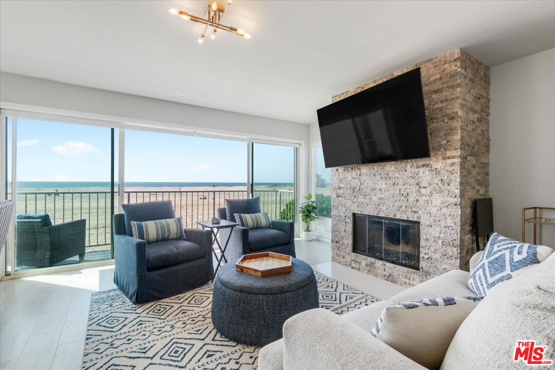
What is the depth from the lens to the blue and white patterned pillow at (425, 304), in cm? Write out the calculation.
Opposite edges: (371, 333), (483, 296)
Real size across the line of sight ≈ 37.3 cm
Size in pixels = √((483 - 371)² + (333 - 296)²) = 118 px
Focal length ≈ 260 px
Distance from the camera = focal length · real size / size in pixels = 260 · 37.3 / 118 = 82.2 cm
